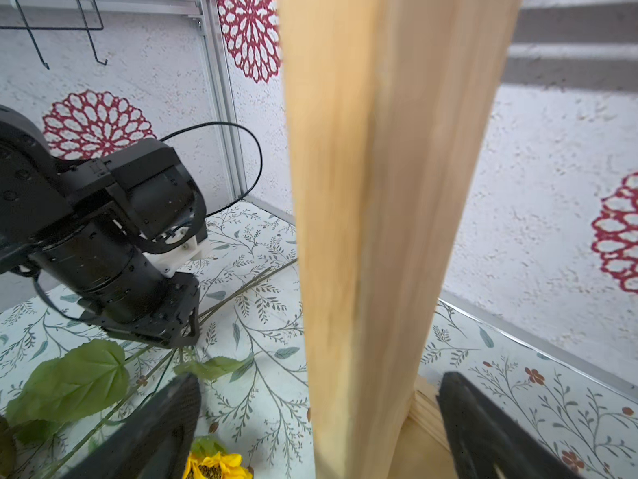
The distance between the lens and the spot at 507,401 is 0.296 m.
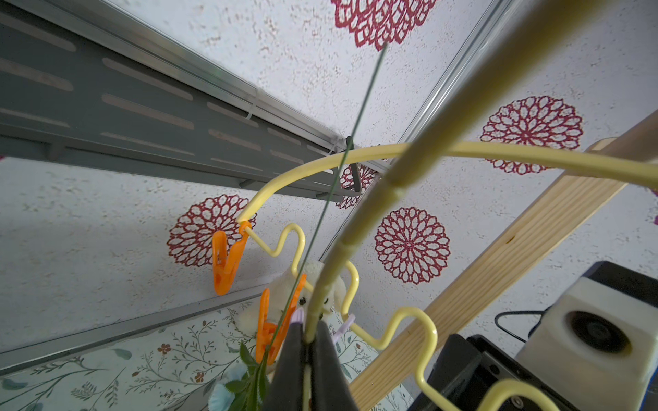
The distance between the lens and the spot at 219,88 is 0.267 m.
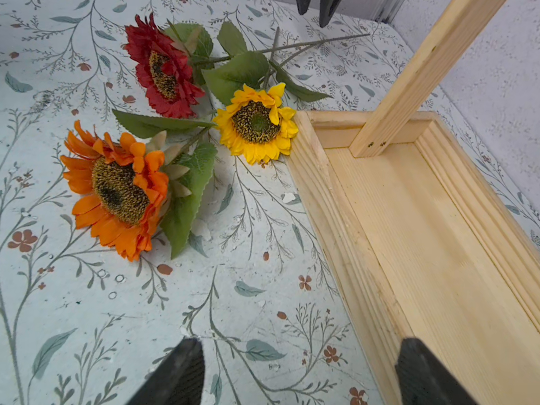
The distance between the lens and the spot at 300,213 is 0.329 m.
